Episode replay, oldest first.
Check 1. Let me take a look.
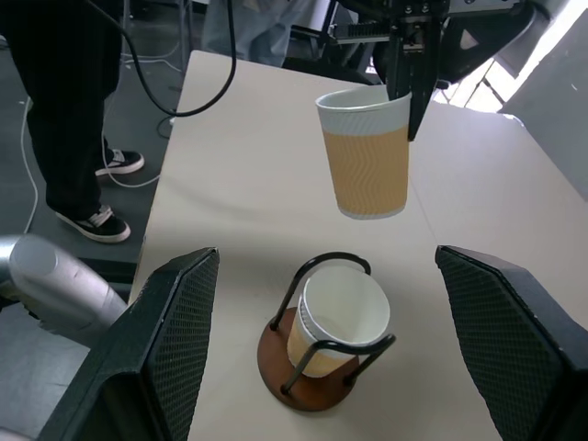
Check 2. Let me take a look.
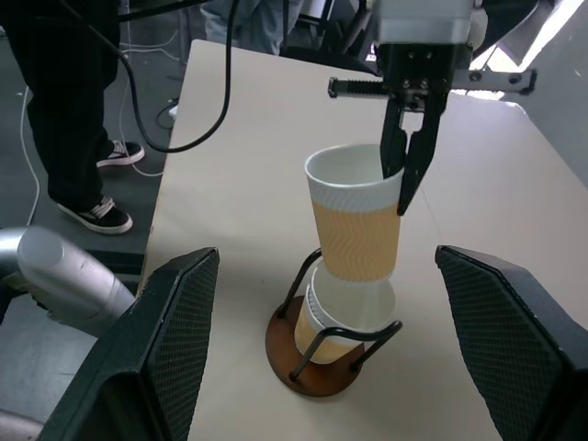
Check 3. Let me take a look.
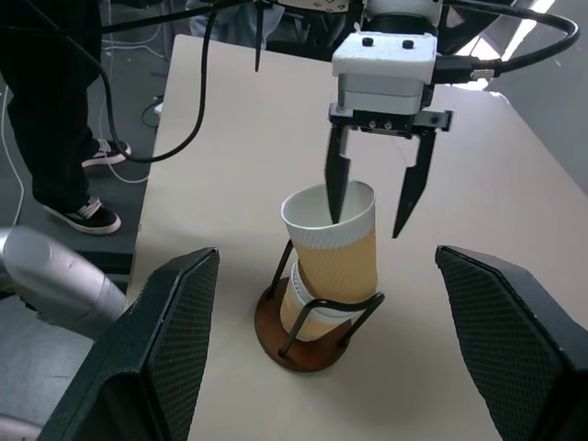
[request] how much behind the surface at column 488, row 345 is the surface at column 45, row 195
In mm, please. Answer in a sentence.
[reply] The gap is 1021 mm.
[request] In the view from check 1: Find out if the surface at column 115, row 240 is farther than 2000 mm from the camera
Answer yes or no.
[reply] No.
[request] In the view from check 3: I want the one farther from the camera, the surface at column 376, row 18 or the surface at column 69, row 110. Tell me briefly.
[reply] The surface at column 69, row 110, by depth.
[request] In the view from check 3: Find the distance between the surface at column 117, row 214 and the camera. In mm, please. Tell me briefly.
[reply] Roughly 1271 mm.
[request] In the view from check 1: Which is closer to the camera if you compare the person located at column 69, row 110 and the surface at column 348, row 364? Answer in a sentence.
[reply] The surface at column 348, row 364 is the nearer one.
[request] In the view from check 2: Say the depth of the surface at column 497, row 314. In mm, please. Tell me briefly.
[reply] Depth: 74 mm.
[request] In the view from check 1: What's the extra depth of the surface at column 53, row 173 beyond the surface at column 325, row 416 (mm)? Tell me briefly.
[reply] 689 mm behind.
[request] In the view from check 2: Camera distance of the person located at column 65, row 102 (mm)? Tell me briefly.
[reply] Depth: 877 mm.
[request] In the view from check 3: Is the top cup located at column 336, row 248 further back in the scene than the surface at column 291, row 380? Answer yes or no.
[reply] No.
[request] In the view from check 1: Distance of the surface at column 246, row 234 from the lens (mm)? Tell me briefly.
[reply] Roughly 445 mm.
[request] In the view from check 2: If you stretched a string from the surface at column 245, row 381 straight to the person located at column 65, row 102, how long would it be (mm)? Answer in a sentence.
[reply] I'd say 868 mm.
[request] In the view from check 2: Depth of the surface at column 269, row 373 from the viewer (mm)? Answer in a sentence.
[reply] Its depth is about 339 mm.
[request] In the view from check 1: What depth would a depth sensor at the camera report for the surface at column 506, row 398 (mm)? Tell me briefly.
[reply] Close to 71 mm.
